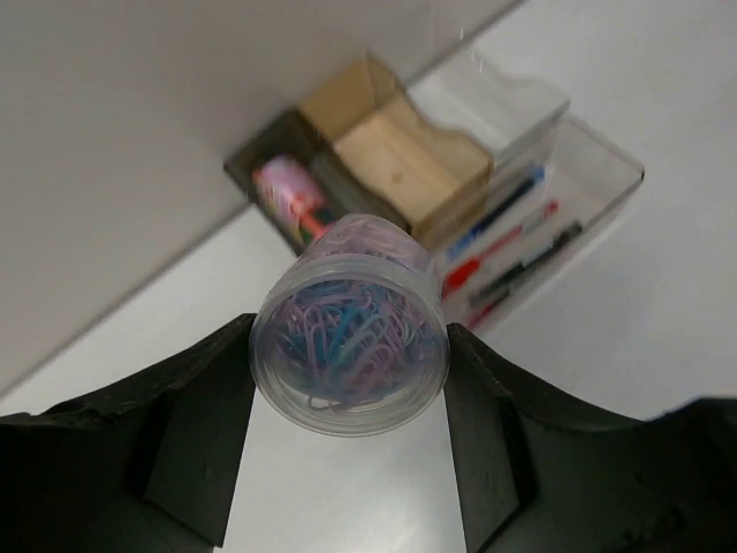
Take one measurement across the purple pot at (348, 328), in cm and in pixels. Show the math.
True size ~ 5.7 cm
Opposite edges: (285, 272), (431, 401)
Size in pixels = sqrt((431 - 285)**2 + (401 - 272)**2) = 195 px
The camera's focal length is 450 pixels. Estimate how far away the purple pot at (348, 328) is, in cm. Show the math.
Distance from the camera = focal length * true size / size in pixels = 450 * 5.7 / 195 = 13.2 cm
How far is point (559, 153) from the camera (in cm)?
39.5
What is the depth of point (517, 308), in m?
0.356
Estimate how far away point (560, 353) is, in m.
0.338
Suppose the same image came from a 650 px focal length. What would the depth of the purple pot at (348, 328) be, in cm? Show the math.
Distance from the camera = focal length * true size / size in pixels = 650 * 5.7 / 195 = 19.0 cm
